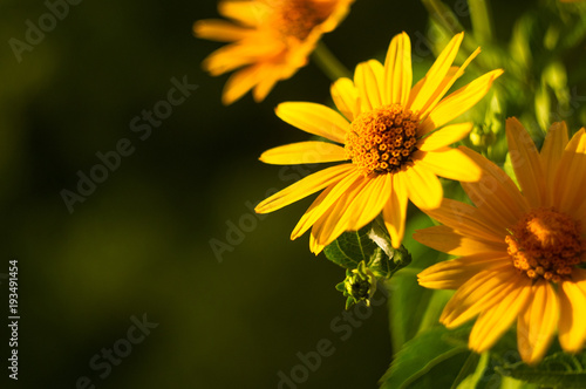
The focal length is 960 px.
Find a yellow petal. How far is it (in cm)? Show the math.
Pixel: (305, 188)
Opposite edges: (254, 210), (353, 165)
Size in the image = √((353 − 254)² + (210 − 165)²) = 109 px
True size ≈ 2.5 cm
Distance = focal length × true size / size in the image = 960 × 2.5 / 109 = 22.0 cm
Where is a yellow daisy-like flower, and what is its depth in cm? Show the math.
Pixel: (379, 143)
Opposite edges: (292, 234), (477, 52)
Size in the image = √((477 − 292)² + (234 − 52)²) = 260 px
True size ≈ 6.1 cm
Distance = focal length × true size / size in the image = 960 × 6.1 / 260 = 22.5 cm
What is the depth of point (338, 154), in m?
0.24
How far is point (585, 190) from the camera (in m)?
0.20
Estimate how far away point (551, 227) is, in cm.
20.4
